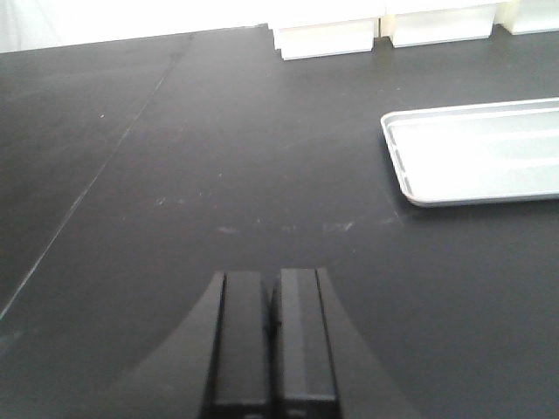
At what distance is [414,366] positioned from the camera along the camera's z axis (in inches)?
9.24

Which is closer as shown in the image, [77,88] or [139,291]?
[139,291]

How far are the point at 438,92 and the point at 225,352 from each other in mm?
464

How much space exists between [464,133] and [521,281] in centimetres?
17.8

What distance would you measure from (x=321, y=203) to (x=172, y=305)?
14.3 cm

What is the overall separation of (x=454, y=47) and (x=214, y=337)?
23.61 inches

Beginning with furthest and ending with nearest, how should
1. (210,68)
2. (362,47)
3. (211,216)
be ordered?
(210,68) > (362,47) > (211,216)

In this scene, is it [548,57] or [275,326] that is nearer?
[275,326]

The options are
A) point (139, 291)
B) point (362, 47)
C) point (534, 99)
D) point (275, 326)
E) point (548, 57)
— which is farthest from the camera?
point (362, 47)

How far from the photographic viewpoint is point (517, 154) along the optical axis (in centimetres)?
36.7

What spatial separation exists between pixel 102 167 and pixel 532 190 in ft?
1.285

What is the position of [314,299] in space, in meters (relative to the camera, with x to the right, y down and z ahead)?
(0.010, 0.025, 0.099)

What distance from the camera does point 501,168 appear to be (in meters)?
0.356

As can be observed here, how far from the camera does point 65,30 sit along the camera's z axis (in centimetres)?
85.7

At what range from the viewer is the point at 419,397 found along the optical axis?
0.727ft

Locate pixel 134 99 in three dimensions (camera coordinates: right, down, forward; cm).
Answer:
(-18.6, -12.7, 59.7)

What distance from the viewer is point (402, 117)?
16.99 inches

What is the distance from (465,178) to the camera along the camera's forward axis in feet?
1.157

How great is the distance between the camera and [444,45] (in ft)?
1.943

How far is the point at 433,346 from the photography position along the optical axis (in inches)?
9.55

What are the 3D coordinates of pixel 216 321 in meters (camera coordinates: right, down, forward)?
(-0.011, 0.028, 0.091)

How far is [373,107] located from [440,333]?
0.285 meters

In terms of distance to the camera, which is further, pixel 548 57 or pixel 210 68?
pixel 210 68
